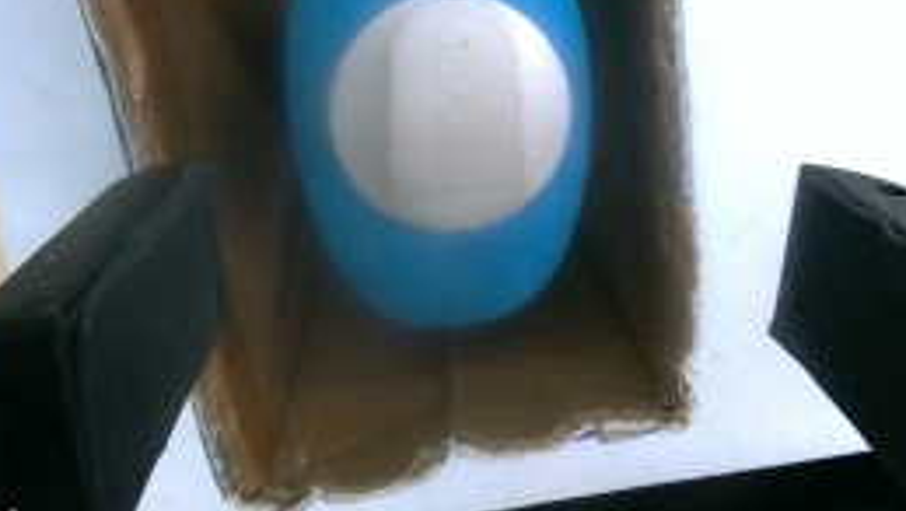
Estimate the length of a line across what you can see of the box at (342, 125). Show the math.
True size ≈ 9.8 cm
Endpoints: (130, 139), (682, 103)
Apparent size = √((682 − 130)² + (139 − 103)²) = 553 px
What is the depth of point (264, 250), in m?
0.19
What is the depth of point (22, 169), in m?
0.31
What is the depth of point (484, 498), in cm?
34.6
